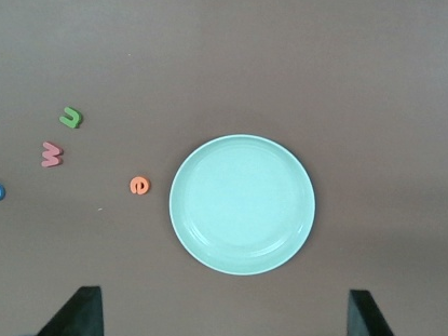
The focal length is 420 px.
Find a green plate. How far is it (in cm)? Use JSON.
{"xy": [242, 204], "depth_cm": 59.0}
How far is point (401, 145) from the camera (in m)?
0.575
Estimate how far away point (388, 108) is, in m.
0.568
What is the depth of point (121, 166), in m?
0.589
